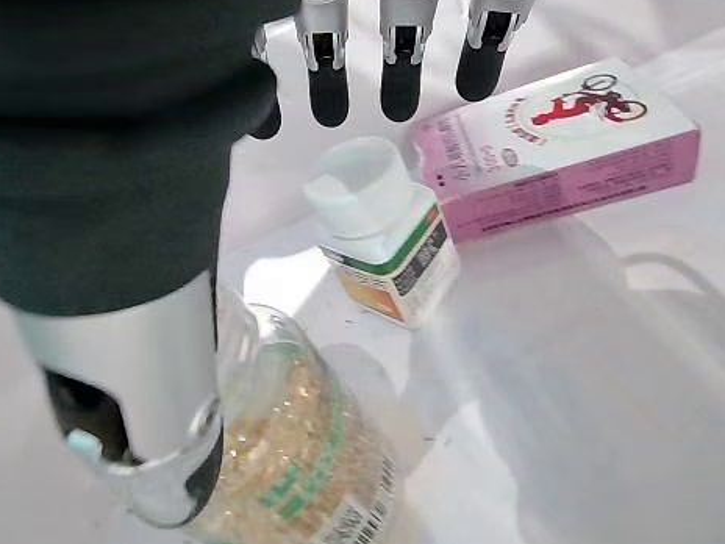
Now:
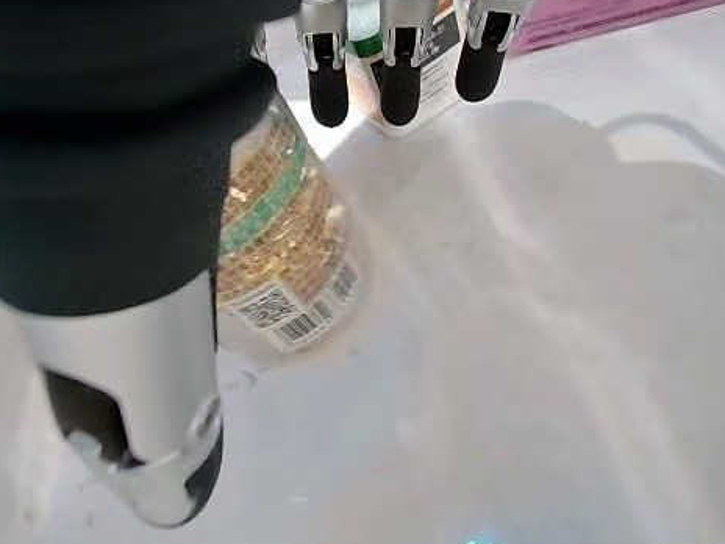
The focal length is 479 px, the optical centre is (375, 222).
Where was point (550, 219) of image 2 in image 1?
[508, 415]
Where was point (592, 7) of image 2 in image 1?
[530, 204]
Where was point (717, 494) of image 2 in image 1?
out of view
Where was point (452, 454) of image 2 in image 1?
out of view
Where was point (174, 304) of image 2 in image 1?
on the gripper
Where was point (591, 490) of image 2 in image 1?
out of view
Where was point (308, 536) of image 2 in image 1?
out of view
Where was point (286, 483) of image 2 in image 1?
out of view
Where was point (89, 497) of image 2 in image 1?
out of view
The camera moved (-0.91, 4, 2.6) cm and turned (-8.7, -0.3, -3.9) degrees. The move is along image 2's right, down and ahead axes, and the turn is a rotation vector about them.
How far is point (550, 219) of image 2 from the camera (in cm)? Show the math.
In image 1: (508, 415)
Lens distortion: small
Corrected for the turn = (508, 415) rotated by (8.7, 0.3, 3.9) degrees = (494, 343)
Disparity in y = 343 − 219 = 124 px
Pixels from centre = 343 − 222 = 121 px
Depth = (focal length × move down − pixels from centre × move ahead) ÷ disparity = (479 × 4 − 121 × 2.6) ÷ 124 = (1916 − 314.6) ÷ 124 = 1601.4 ÷ 124 = 12.9 cm
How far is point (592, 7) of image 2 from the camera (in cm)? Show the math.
In image 1: (530, 204)
Lens distortion: small
Corrected for the turn = (530, 204) rotated by (8.7, 0.3, 3.9) degrees = (539, 141)
Disparity in y = 141 − 7 = 134 px
Pixels from centre = 141 − 222 = -81 px
Depth = (focal length × move down − pixels from centre × move ahead) ÷ disparity = (479 × 4 − (-81) × 2.6) ÷ 134 = (1916 − (-210.6)) ÷ 134 = 2126.6 ÷ 134 = 15.9 cm
